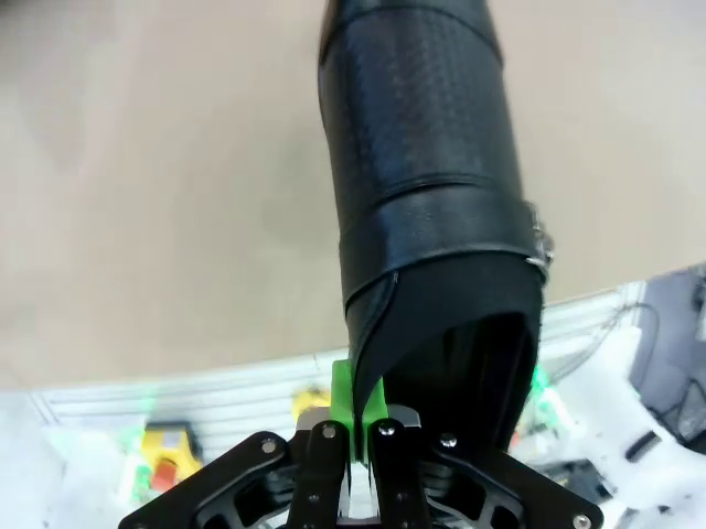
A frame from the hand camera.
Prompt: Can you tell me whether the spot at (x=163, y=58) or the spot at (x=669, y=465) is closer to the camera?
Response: the spot at (x=163, y=58)

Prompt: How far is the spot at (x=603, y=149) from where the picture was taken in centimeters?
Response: 28.8 cm

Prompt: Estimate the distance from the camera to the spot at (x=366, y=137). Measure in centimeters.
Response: 11.6 cm

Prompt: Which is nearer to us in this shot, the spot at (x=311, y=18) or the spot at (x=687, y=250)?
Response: the spot at (x=311, y=18)

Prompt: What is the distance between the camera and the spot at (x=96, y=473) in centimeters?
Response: 47.4 cm

